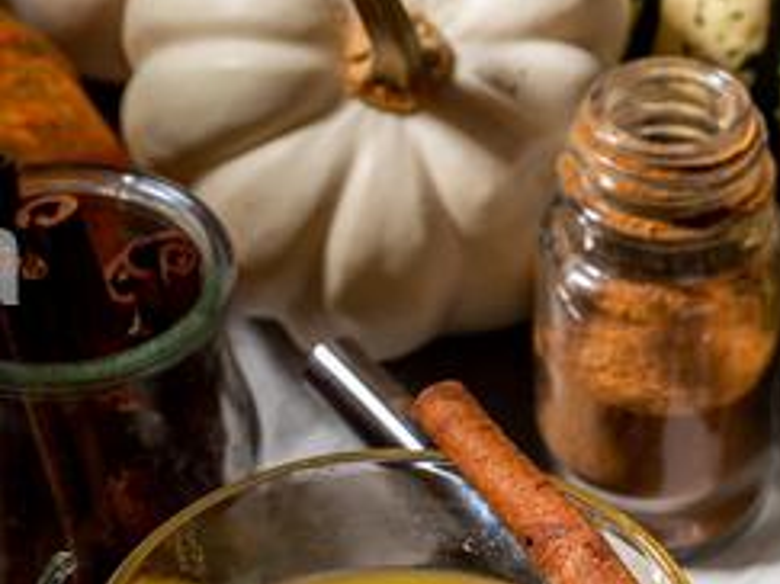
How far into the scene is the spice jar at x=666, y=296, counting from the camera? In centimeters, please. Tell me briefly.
The spice jar at x=666, y=296 sits about 65.3 cm away.
